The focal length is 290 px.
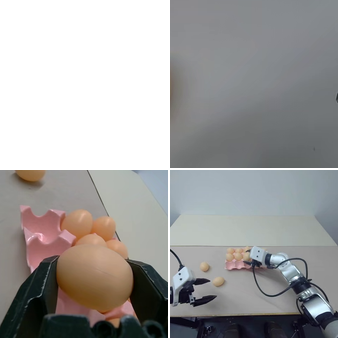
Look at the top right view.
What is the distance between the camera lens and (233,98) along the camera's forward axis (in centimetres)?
18.1

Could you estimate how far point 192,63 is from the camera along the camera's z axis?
0.186 m

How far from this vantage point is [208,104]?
0.176 meters

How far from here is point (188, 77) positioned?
0.181 meters

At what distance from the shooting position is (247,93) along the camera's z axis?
0.603 feet

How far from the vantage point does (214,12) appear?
0.207m

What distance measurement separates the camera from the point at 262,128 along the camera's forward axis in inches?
6.90
